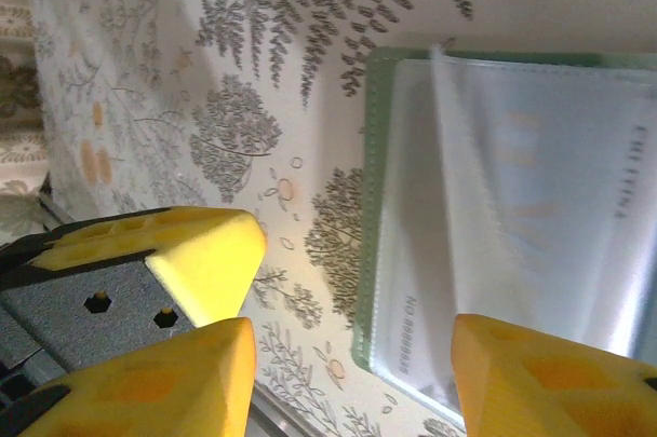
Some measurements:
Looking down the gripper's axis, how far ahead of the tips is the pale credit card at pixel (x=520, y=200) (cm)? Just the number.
1.3
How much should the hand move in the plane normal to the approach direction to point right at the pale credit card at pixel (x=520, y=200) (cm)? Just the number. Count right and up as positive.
(3.7, 2.8)
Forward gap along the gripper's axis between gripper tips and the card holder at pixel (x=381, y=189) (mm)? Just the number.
50
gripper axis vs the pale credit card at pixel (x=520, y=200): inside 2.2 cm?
no
